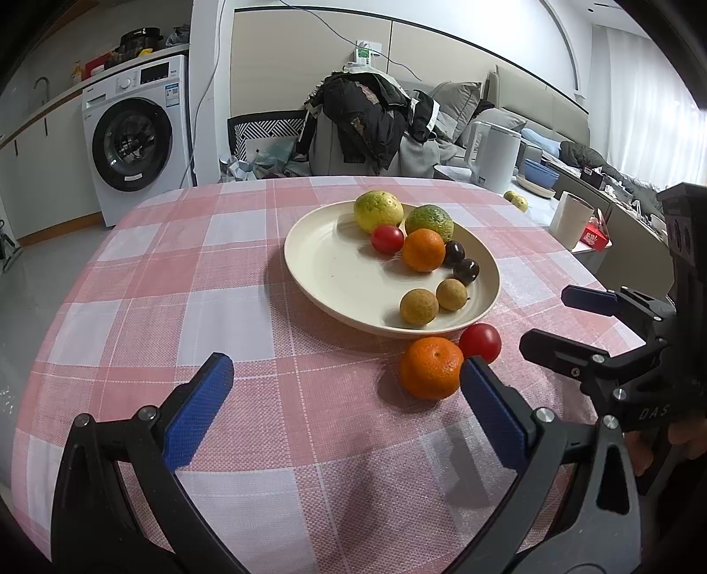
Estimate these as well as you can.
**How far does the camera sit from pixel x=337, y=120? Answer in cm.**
Approximately 97.0 centimeters

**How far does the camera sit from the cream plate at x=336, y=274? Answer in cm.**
Approximately 24.0 centimeters

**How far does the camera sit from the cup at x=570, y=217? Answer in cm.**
Approximately 49.5 centimeters

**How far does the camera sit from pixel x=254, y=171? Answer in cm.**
Approximately 134.3 centimeters

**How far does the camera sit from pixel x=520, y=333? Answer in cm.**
Approximately 20.0 centimeters

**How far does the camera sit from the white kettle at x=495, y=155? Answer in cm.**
Approximately 71.9 centimeters

